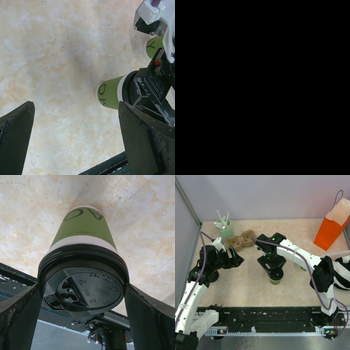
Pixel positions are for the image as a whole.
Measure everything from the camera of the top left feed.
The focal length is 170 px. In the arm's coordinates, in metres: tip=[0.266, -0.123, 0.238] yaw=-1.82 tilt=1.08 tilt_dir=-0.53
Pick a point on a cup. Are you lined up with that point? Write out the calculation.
Cup: at (109, 95)
Going straight down, the gripper lands at: (25, 107)
Error right in the image ~ 0.163 m
Error up in the image ~ 0.025 m
Image right, in the arm's axes = (cos(yaw), sin(yaw)) = (cos(-1.82), sin(-1.82)) = (-0.247, -0.969)
Image up, in the arm's axes = (-sin(yaw), cos(yaw)) = (0.969, -0.247)
Move = error right * image right + error up * image up = 0.163 * (-0.247, -0.969) + 0.025 * (0.969, -0.247) = (-0.016, -0.164) m
Target = tip + move = (0.266, -0.123) + (-0.016, -0.164) = (0.250, -0.287) m
Distance to move = sqrt((-0.016)**2 + (-0.164)**2) = 0.165 m
Lined up (within 0.02 m)? 0.165 >= 0.02, so no
